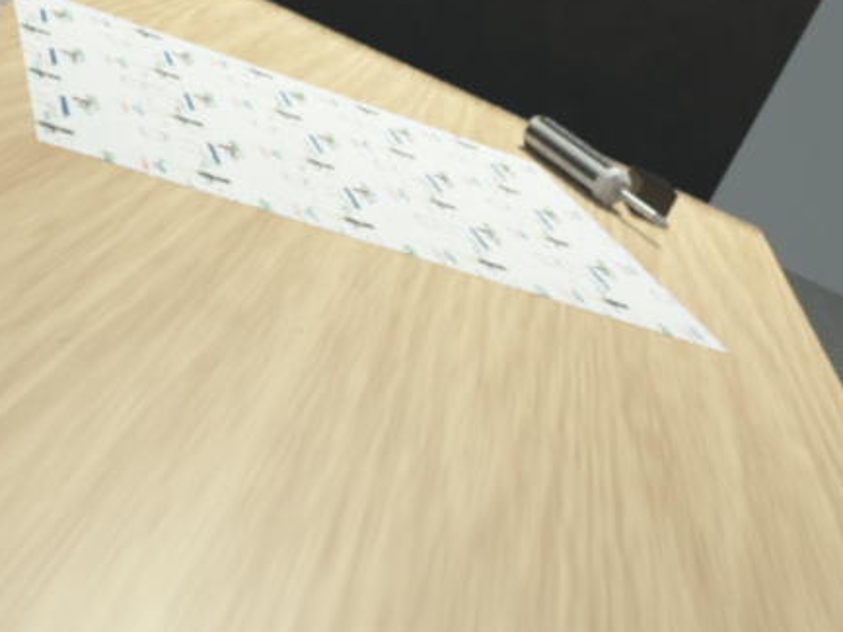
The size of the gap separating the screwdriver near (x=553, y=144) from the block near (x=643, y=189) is 0.8 centimeters.
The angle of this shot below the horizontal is 19°.
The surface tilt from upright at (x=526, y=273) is 90°.
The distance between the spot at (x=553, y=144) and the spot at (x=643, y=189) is 5.4 centimeters.
